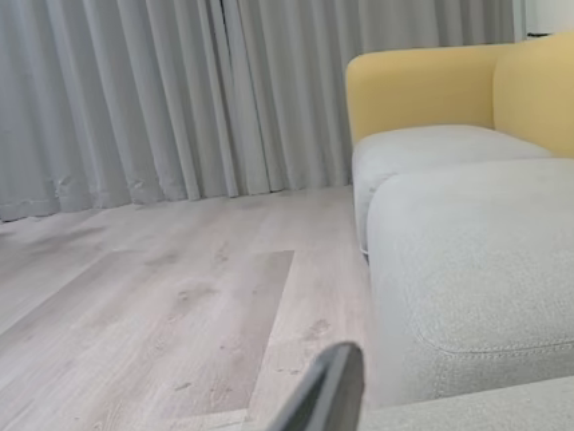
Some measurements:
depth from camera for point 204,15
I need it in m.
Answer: 3.649 m
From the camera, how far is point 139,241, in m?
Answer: 2.910 m
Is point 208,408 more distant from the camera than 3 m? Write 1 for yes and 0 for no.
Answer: 0
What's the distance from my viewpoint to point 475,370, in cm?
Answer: 57.5 cm
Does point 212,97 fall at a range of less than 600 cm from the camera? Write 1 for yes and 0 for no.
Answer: 1
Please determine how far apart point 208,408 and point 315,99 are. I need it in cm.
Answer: 257.6 cm
